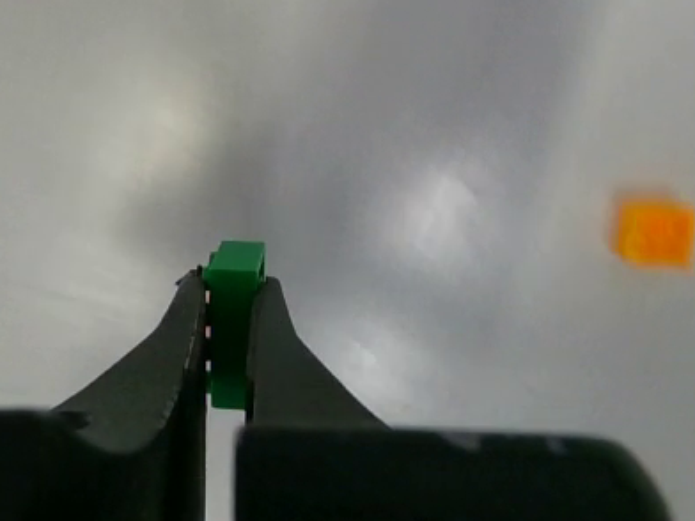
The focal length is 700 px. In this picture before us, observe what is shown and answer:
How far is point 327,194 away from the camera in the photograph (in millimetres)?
191

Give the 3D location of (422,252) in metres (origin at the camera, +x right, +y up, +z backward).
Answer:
(0.021, 0.003, -0.198)

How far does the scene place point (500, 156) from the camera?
0.193m

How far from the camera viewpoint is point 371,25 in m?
0.180

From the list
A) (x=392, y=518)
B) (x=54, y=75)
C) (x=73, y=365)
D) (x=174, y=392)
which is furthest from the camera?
(x=73, y=365)

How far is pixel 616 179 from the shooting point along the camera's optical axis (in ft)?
0.647

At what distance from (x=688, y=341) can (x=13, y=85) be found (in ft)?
0.666

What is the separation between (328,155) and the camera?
188mm

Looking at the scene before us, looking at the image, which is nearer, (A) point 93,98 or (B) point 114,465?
(B) point 114,465

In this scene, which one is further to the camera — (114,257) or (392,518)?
(114,257)

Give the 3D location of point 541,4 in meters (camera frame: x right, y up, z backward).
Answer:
(0.050, 0.067, -0.182)

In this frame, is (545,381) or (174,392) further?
(545,381)

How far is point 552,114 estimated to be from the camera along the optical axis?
0.191 metres

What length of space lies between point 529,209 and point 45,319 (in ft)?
0.463

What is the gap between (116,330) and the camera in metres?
0.197

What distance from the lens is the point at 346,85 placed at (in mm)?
184

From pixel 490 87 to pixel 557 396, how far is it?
0.092 m

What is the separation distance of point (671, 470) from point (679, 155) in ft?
0.313

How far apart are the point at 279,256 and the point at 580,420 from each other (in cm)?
10.2

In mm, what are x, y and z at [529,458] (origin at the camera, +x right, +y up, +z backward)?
(9, -9, -35)

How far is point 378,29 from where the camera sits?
18.0cm

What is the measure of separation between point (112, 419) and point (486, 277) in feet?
0.468

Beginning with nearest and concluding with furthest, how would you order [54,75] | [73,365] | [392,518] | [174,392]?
[392,518], [174,392], [54,75], [73,365]
